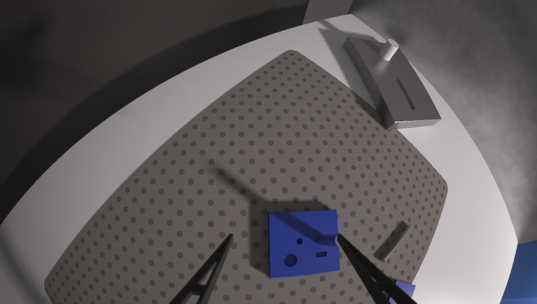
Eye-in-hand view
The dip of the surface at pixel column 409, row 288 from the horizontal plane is 0°.
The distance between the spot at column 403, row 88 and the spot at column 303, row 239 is 14 inches.
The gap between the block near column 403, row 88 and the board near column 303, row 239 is 7 inches.
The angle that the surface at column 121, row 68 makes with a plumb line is 0°.
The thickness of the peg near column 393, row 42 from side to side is 1 inch.
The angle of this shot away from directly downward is 24°.
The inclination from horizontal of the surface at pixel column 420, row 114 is 0°.
